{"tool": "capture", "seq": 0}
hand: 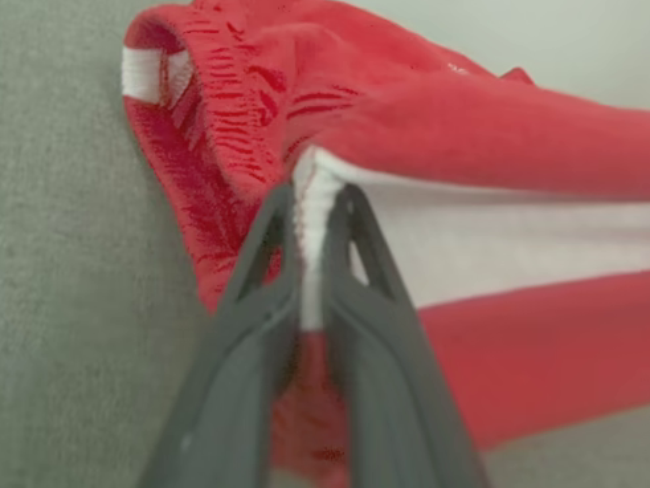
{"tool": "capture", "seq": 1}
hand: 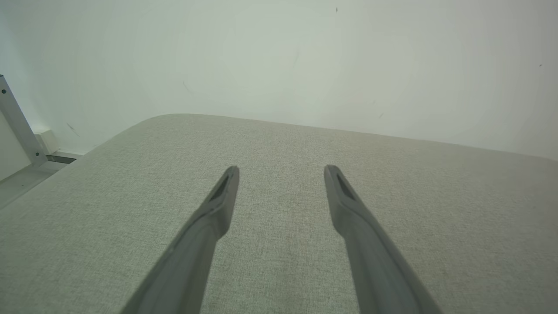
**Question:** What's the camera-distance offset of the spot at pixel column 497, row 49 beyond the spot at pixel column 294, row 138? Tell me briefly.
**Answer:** 109 mm more distance.

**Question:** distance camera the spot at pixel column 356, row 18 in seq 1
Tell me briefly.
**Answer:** Close to 517 mm.

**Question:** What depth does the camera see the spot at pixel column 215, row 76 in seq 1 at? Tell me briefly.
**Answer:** Roughly 615 mm.

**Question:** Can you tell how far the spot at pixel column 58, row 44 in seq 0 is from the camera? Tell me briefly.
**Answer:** Estimated at 231 mm.

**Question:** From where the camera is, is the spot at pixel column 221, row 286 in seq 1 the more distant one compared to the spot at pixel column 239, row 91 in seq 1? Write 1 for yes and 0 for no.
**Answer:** 0

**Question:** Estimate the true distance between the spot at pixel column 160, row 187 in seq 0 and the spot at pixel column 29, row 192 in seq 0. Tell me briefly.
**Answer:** Best guess: 43 mm.

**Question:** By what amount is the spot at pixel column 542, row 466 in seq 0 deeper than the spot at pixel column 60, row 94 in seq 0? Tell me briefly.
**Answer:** Just about 33 mm.

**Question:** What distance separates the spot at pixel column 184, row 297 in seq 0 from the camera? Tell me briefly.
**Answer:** Roughly 195 mm.

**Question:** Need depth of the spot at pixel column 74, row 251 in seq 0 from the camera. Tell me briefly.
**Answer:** 182 mm.

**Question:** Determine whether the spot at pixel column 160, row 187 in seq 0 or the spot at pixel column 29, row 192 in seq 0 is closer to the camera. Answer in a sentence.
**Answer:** The closer one is the spot at pixel column 29, row 192 in seq 0.

